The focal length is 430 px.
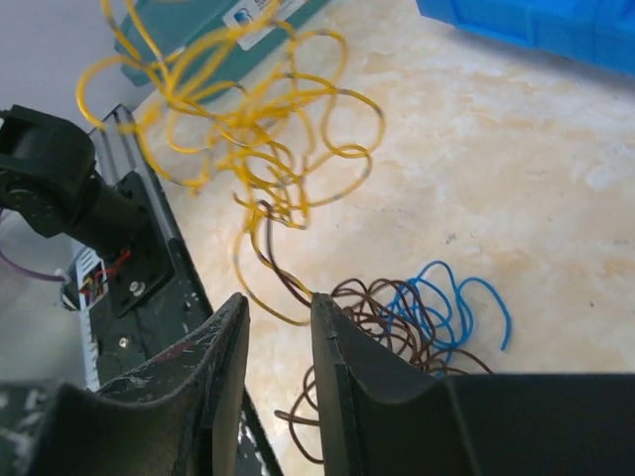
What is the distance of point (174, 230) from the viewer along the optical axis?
421 millimetres

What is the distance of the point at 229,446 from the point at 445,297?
0.184 m

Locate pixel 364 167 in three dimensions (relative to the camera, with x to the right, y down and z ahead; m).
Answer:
(0.036, -0.055, 0.336)

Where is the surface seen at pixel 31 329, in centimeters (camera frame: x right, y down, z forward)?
(-31.8, 10.2, 45.4)

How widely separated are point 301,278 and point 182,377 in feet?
0.778

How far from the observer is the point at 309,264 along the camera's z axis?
31.5 centimetres

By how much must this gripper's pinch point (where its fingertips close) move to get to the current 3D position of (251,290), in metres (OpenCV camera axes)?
(-0.039, 0.019, 0.182)

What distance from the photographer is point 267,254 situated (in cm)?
34.1

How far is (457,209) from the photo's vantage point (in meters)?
0.278

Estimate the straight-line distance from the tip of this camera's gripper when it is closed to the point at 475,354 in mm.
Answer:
132

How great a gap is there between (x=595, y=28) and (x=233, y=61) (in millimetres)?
353

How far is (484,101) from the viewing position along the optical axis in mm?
310

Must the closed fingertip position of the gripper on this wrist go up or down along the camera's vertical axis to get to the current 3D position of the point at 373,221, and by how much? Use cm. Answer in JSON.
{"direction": "up", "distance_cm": 3.3}

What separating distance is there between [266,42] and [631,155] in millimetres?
372

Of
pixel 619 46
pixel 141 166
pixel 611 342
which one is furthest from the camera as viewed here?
pixel 141 166

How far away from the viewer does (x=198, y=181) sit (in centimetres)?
44.1

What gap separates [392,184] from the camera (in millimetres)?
313

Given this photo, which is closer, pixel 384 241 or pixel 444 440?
pixel 444 440

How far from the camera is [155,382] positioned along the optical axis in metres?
0.071

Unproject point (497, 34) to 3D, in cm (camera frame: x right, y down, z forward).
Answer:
(12.3, -14.0, 30.0)

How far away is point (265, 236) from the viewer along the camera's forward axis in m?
0.353

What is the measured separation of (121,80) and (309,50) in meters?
0.343

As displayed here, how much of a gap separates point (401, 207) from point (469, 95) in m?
0.101

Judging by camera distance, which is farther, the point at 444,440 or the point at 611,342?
the point at 611,342

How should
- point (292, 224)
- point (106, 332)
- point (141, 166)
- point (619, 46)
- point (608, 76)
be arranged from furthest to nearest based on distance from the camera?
point (141, 166)
point (106, 332)
point (292, 224)
point (608, 76)
point (619, 46)

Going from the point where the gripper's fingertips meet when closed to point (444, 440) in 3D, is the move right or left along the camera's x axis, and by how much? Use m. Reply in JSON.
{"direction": "right", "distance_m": 0.023}
